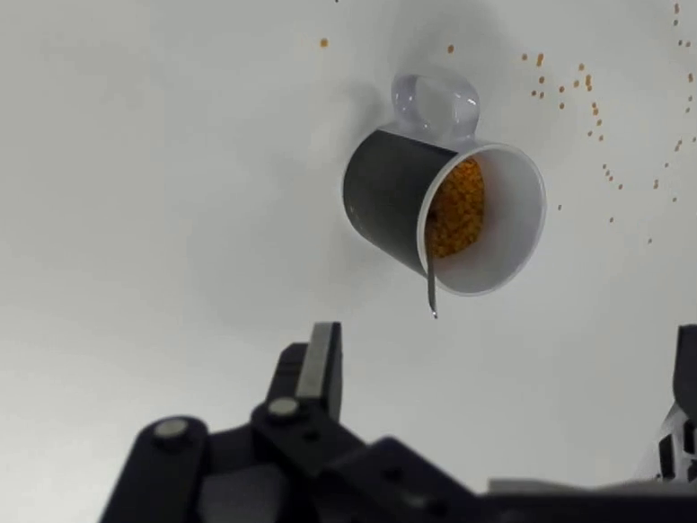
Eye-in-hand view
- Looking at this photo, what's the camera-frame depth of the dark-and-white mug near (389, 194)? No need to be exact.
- 35 cm
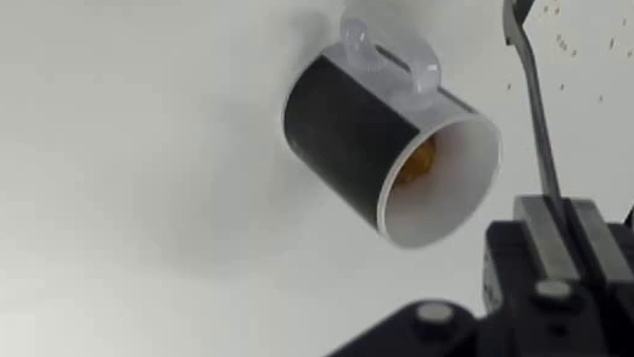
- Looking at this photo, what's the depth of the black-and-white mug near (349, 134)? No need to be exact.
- 45 cm
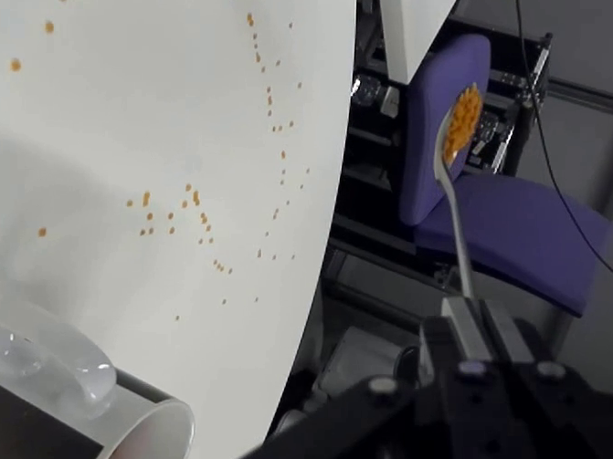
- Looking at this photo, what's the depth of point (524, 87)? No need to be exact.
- 210 cm
